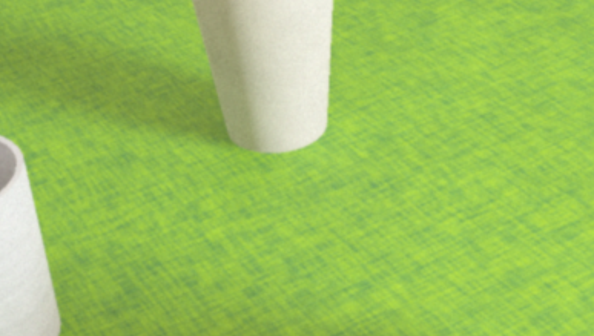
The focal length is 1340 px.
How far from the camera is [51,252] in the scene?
70.9 cm

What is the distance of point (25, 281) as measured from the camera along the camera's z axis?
612 millimetres

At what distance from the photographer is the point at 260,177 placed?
0.753 m

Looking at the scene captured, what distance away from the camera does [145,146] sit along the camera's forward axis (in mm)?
792
